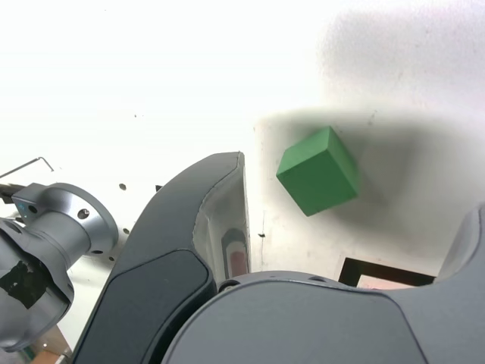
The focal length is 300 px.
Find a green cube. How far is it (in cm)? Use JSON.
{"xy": [317, 172], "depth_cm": 19.1}
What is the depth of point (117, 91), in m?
0.249
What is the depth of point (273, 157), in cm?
24.0
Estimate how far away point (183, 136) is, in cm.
25.4
